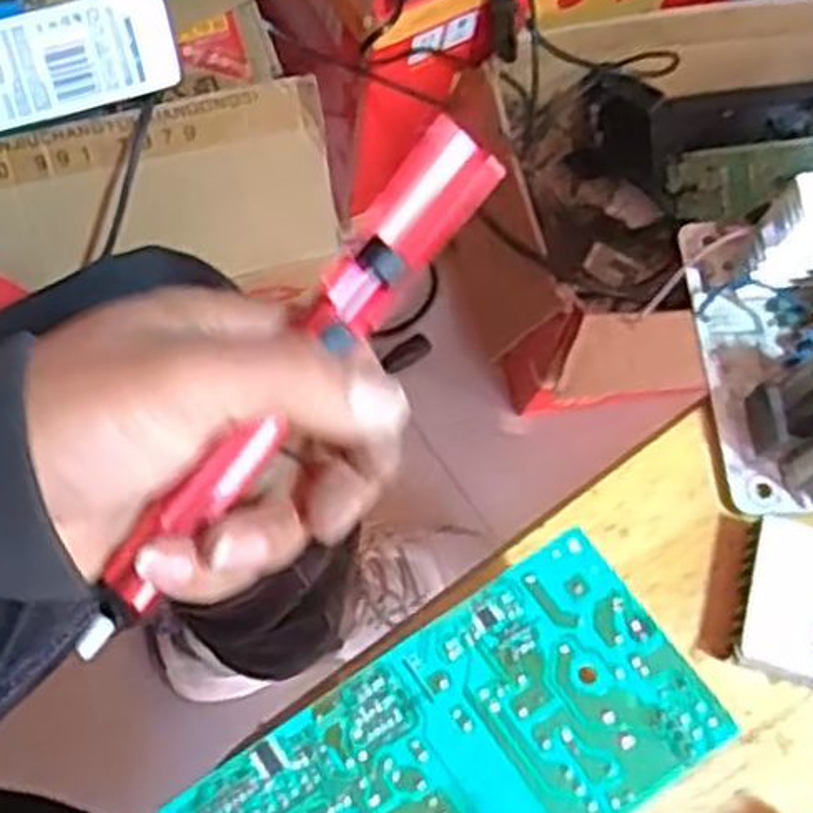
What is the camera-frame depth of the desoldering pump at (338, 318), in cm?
32.3
